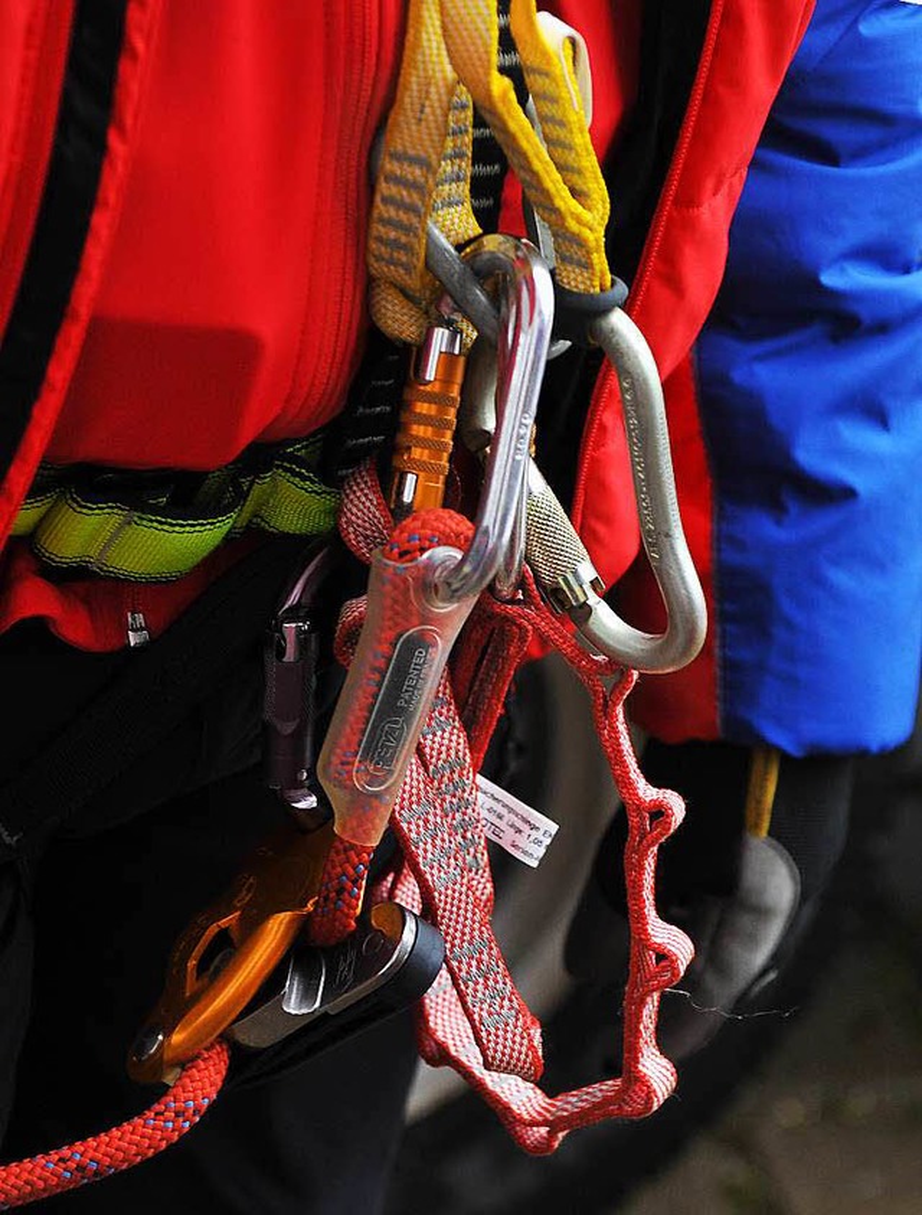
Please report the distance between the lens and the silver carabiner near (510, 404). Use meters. 0.532 meters.
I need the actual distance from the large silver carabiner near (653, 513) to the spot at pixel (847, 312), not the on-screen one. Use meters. 0.207 meters.
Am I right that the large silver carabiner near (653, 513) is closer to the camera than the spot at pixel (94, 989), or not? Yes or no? Yes.
